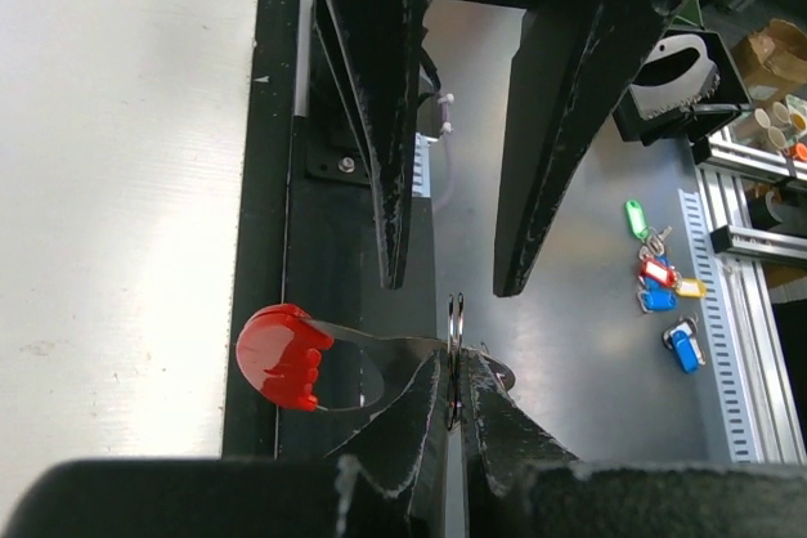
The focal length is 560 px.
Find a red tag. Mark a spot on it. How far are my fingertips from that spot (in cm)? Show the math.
Where the fingertips would meet: at (459, 363), depth ≈ 14.9 cm
Red tag: at (282, 345), depth ≈ 18.7 cm
Forward = object depth - fingertip depth = 18.7 - 14.9 = 3.8 cm
Right of the fingertips ≈ -6.0 cm
Down from the fingertips ≈ -0.1 cm
Distance = sqrt(forward^2 + right^2 + down^2) = sqrt(3.8^2 + (-6.0)^2 + (-0.1)^2) = 7.1 cm
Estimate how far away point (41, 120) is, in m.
0.399
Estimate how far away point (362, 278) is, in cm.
47.5
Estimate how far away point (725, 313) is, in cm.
66.5
